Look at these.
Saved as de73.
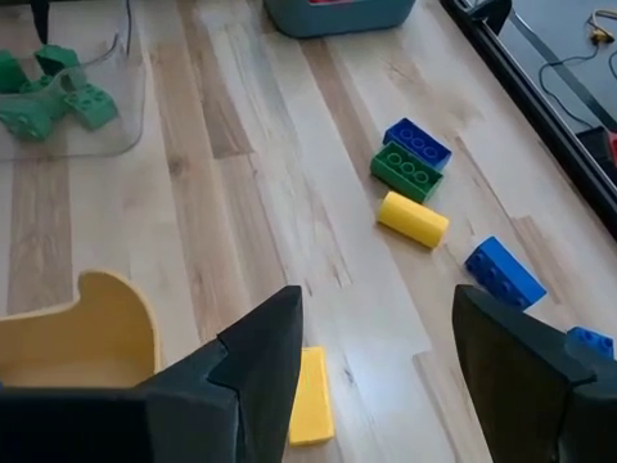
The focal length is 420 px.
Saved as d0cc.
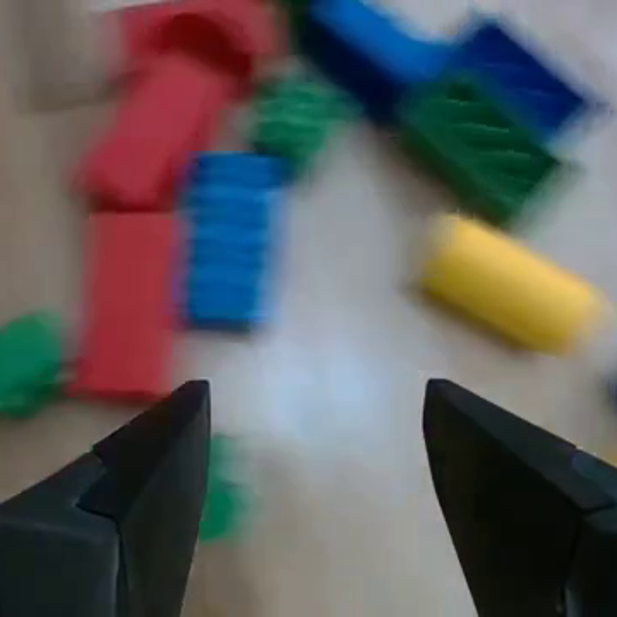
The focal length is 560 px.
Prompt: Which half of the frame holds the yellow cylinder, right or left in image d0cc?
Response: right

